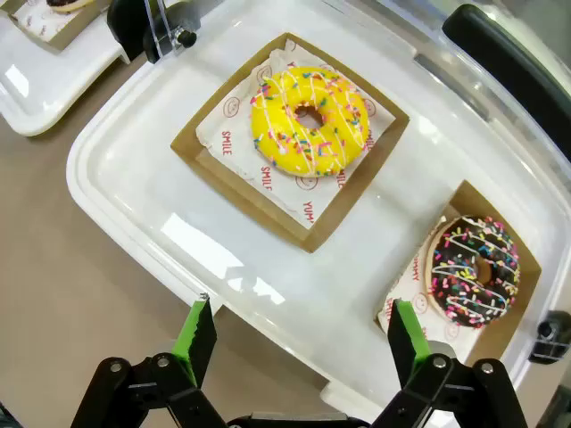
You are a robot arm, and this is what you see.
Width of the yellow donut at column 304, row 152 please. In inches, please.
About 3.5 in across.
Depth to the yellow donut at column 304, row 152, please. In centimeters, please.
Its depth is about 22.4 cm.
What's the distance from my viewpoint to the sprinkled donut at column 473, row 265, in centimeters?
22.0 cm or so.
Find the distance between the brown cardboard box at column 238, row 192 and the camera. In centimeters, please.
The brown cardboard box at column 238, row 192 sits about 24.5 cm away.
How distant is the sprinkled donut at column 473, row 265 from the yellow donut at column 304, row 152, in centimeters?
Best guess: 15.6 cm.
